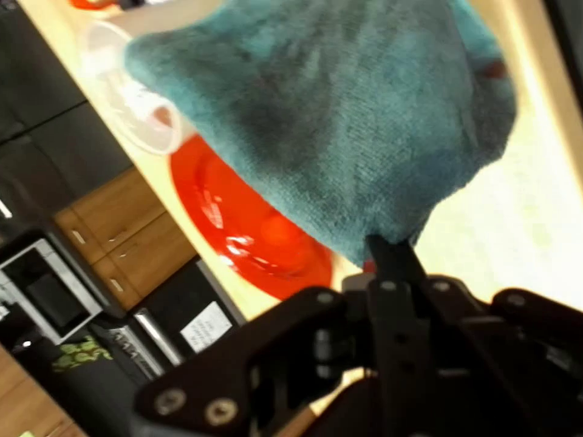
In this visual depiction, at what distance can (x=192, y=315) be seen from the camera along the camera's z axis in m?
2.991

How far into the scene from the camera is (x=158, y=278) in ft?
9.678

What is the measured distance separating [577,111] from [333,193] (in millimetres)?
202

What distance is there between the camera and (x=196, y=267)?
3.073 m

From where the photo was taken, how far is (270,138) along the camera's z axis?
0.174 meters

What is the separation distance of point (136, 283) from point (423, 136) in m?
2.930

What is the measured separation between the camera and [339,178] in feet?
0.535

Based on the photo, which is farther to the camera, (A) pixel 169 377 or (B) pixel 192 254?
(B) pixel 192 254

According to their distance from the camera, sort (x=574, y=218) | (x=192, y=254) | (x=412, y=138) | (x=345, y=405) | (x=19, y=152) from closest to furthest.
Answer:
(x=345, y=405) < (x=412, y=138) < (x=574, y=218) < (x=19, y=152) < (x=192, y=254)

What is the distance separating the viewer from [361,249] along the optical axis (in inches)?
6.34

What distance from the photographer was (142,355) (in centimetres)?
277.6

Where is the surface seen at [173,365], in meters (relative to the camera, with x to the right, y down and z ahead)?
(-0.746, 0.935, 2.868)

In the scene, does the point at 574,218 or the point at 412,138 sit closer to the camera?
the point at 412,138

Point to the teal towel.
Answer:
(345,115)

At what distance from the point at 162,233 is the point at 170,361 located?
2.720 feet

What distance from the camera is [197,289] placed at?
10.008ft

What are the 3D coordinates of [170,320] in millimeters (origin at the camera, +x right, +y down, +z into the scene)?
(-776, 657, 2909)

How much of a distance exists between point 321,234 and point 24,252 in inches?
119.78
